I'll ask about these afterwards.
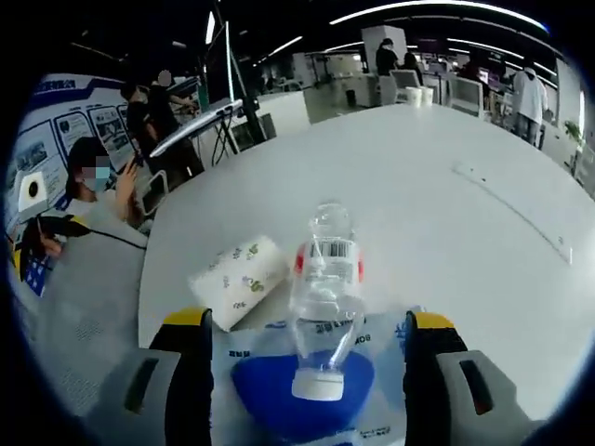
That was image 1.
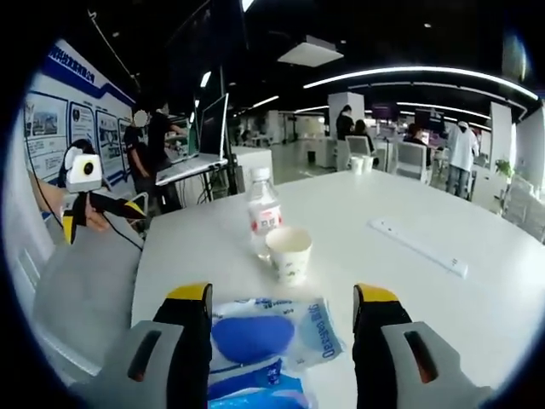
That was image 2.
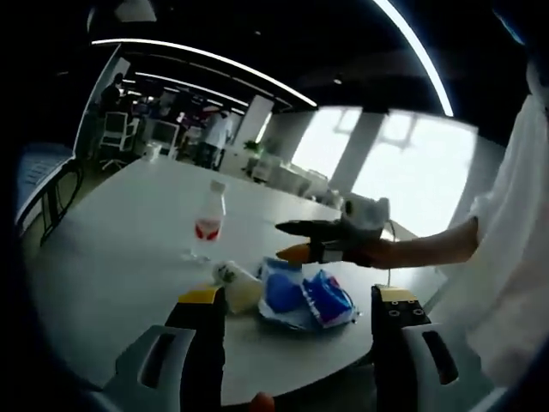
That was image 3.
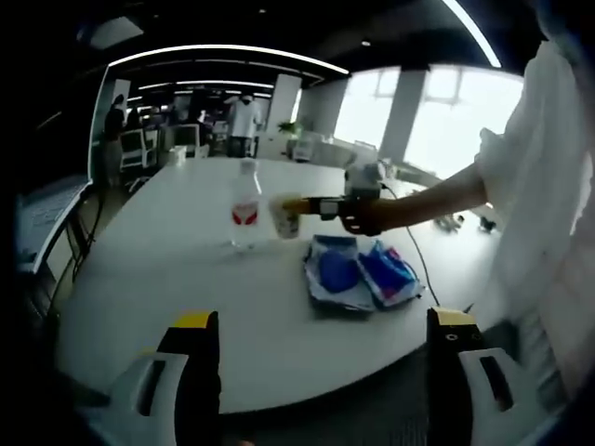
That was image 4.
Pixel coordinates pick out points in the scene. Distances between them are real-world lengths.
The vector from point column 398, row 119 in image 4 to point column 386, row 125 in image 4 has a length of 28.7cm.
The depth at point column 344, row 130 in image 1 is 48.4cm.
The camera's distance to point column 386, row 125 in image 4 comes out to 296.5cm.
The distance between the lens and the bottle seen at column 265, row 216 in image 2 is 30.1cm.
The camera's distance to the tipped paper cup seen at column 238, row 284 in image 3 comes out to 26.6cm.
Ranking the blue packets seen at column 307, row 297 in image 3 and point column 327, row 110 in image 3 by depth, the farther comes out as point column 327, row 110 in image 3.
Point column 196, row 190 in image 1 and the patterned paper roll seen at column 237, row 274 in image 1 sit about 37.0cm from each other.
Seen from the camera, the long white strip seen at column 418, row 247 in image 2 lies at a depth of 32.0cm.
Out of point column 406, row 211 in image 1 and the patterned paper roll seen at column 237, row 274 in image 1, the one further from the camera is point column 406, row 211 in image 1.
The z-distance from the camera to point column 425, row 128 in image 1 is 42.5cm.
